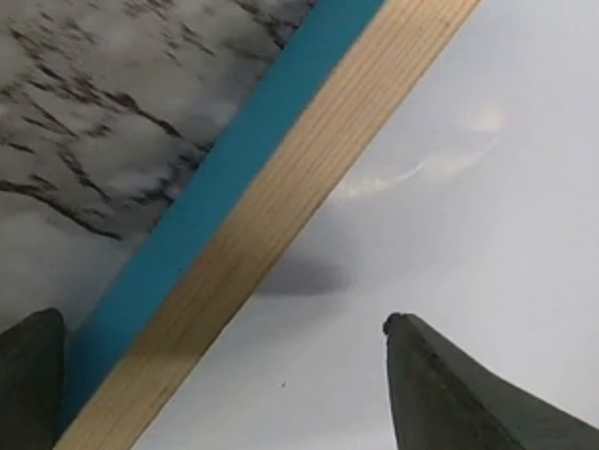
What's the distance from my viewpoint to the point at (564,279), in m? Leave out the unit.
0.196
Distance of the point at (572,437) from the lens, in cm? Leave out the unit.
8.7
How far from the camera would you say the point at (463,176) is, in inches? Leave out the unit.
6.6
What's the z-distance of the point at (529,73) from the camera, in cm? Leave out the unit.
16.1
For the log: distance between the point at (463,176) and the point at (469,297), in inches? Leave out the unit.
1.4
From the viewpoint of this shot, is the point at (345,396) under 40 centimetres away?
yes
